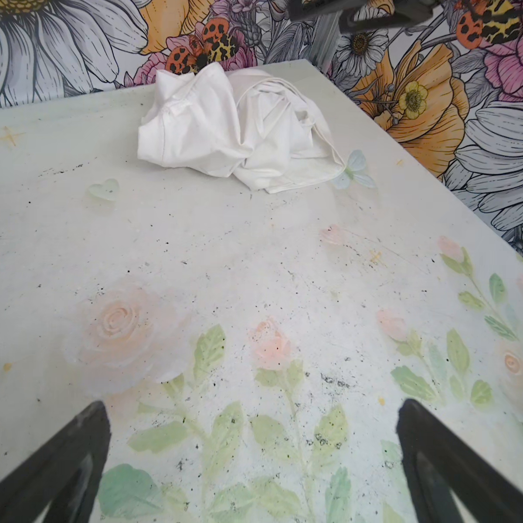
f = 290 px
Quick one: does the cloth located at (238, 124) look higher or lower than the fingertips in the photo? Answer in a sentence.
In the photo, the cloth located at (238, 124) appears higher than the fingertips.
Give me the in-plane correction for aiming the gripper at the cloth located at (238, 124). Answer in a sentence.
Aligning the claw with the cloth located at (238, 124) in the gripper's frame takes 1.8 centimeters left and 5.7 centimeters up.
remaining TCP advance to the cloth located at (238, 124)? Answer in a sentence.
Along the tool axis, the cloth located at (238, 124) sits beyond the tool tip by 33.1 centimeters.
